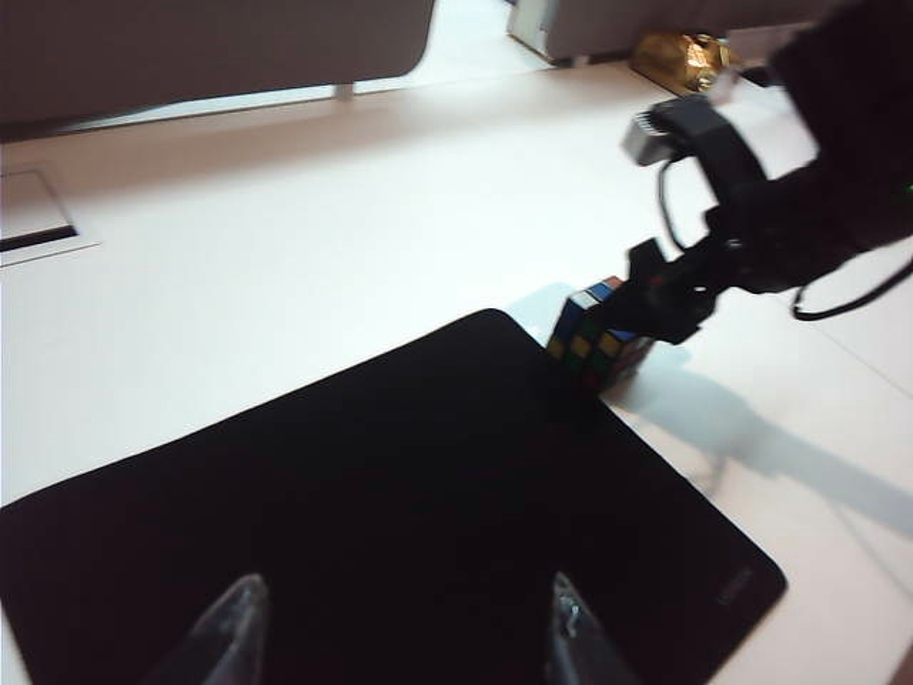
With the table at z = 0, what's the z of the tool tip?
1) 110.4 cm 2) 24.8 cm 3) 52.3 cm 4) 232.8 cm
2) 24.8 cm
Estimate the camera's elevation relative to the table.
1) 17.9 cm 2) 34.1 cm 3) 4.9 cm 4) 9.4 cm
2) 34.1 cm
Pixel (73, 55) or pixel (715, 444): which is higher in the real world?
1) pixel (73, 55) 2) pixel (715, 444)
1) pixel (73, 55)
